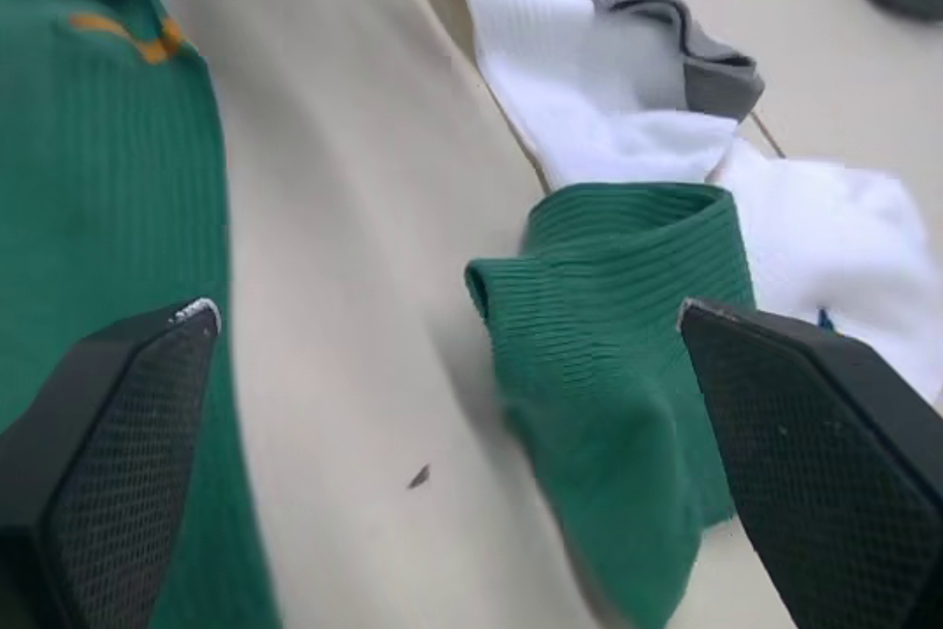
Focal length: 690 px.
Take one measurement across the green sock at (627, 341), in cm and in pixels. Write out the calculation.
Real span ≈ 10.5 cm
Endpoints: (583, 184), (691, 563)
Apparent span = √((691 − 583)² + (563 − 184)²) = 394 px
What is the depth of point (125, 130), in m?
0.175
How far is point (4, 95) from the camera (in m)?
0.166
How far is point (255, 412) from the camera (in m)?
0.158
